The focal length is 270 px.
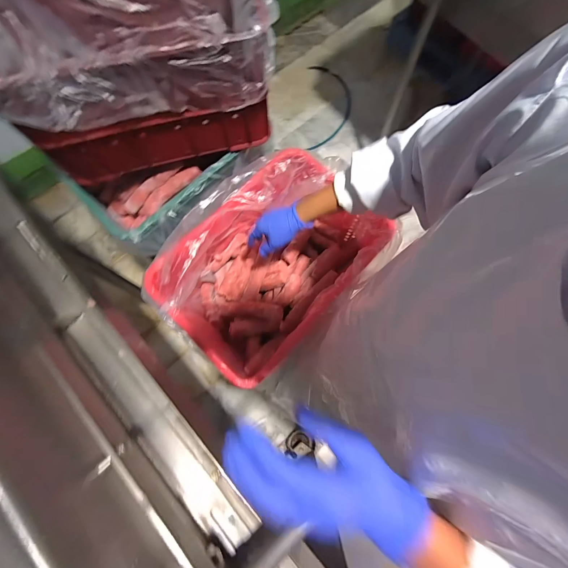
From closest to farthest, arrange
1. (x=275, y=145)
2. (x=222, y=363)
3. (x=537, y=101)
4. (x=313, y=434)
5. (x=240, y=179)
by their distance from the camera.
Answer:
(x=537, y=101), (x=313, y=434), (x=222, y=363), (x=240, y=179), (x=275, y=145)

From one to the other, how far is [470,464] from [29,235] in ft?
2.204

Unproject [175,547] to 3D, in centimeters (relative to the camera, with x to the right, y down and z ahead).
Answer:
(-11.2, 27.2, 27.9)

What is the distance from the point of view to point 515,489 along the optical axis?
16.3 cm

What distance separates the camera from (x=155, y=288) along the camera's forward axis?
23.55 inches

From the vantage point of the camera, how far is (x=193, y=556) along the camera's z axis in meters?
0.285

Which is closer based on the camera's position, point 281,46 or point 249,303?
point 249,303

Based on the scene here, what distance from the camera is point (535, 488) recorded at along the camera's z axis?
0.502 feet

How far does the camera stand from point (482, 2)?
770 millimetres

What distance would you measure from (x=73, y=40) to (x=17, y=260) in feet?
1.887

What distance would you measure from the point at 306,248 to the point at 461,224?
59.7 cm

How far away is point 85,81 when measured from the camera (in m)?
0.437

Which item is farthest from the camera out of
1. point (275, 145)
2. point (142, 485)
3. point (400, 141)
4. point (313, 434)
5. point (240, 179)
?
point (275, 145)

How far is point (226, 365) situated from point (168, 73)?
0.550 meters

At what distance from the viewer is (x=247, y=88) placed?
53.3 centimetres

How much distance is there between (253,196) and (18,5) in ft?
2.015

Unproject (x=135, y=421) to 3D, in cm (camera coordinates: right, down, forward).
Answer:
(-21.9, 20.3, 39.8)

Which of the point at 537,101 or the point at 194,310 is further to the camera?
the point at 194,310

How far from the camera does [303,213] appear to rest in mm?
471

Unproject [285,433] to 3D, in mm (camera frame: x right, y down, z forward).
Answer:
(5, 643, 1160)

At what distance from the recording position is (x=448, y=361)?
204mm

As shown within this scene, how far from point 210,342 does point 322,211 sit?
363 millimetres

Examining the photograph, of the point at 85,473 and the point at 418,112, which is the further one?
the point at 418,112
